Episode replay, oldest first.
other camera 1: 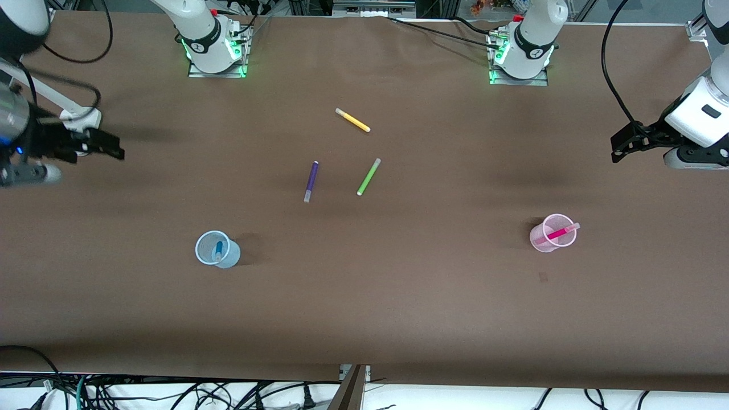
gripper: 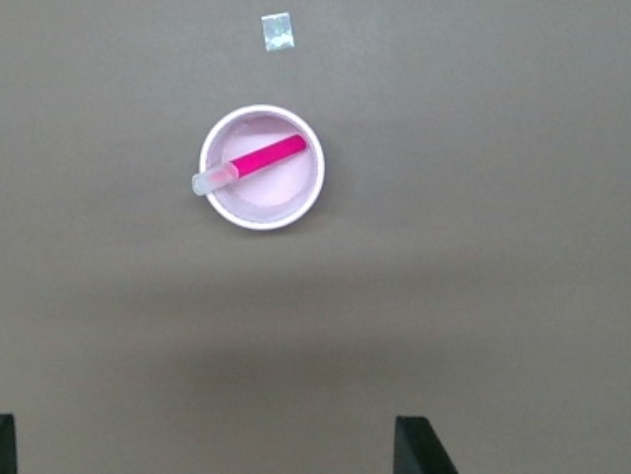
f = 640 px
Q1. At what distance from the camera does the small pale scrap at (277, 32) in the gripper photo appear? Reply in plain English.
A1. I'd say 524mm.

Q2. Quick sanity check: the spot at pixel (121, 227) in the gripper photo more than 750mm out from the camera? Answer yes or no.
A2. no

